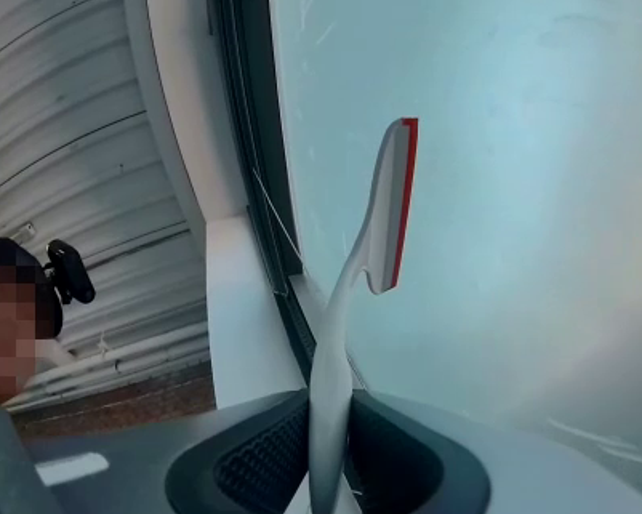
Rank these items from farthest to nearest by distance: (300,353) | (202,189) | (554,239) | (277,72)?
(202,189) → (300,353) → (277,72) → (554,239)

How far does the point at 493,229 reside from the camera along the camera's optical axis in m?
0.113

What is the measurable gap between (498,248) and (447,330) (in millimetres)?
86

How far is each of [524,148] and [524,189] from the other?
1.9cm

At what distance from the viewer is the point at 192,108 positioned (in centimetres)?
94.1

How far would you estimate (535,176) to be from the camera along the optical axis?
83 millimetres

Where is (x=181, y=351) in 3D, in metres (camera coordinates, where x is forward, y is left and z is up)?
(1.547, 1.002, -0.657)

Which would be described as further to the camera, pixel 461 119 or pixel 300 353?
pixel 300 353

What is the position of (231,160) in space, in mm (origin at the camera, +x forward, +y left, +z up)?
(1142, 445, 475)

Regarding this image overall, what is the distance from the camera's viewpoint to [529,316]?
99mm

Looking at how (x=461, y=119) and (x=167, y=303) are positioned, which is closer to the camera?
(x=461, y=119)

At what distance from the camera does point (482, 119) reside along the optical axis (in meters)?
0.100

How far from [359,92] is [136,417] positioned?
2214mm

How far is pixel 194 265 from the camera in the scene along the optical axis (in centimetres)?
162.1

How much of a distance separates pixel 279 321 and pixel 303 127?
557 mm

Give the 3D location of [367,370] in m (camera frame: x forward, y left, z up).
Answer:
(0.420, -0.085, -0.213)

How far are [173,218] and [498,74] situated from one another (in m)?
1.661

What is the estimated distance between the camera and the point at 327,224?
0.406m

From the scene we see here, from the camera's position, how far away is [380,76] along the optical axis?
164 mm

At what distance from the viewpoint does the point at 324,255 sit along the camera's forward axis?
0.483 metres

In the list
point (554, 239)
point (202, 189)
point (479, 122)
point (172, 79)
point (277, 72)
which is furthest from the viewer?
point (202, 189)

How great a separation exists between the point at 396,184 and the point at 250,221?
1.187 m

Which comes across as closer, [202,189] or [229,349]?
[229,349]
